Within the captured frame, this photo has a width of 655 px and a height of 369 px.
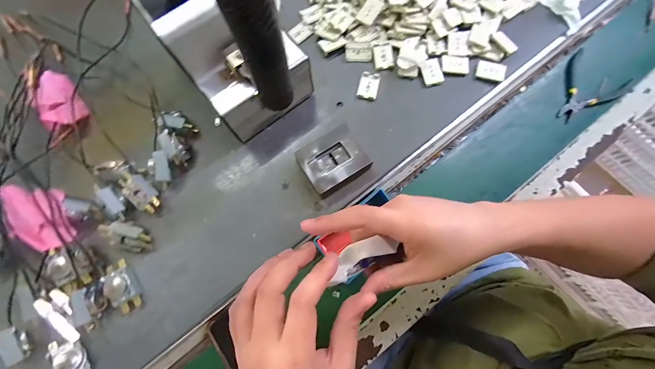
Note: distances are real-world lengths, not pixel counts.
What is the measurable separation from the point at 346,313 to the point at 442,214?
10.7cm

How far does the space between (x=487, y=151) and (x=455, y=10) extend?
211 millimetres

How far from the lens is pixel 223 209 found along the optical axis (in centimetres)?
37.6

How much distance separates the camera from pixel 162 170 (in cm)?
35.8

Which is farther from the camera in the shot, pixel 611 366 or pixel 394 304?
pixel 394 304

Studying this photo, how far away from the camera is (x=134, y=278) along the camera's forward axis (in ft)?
1.133

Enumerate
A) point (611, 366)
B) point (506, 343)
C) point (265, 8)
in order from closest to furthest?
point (265, 8) < point (611, 366) < point (506, 343)

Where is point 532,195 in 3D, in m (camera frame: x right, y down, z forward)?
(0.285, 0.016, 0.391)

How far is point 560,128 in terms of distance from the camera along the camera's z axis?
1.378 ft

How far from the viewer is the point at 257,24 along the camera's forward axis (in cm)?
18.4

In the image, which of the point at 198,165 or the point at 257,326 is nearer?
the point at 257,326

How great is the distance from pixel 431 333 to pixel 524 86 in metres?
0.405

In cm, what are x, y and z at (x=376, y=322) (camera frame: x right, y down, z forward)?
(6.3, 17.6, 35.9)

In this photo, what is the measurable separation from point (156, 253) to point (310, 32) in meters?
0.374

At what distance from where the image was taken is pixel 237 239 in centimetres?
36.5

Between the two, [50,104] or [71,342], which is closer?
[71,342]

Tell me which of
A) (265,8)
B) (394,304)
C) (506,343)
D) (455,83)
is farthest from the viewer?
(455,83)

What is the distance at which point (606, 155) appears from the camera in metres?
0.789

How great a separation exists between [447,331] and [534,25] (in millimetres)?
470

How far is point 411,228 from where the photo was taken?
0.209m

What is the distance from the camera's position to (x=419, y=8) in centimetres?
41.2

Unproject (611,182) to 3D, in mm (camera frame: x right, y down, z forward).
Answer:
(834, -5, 825)

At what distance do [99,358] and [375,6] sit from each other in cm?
56.9
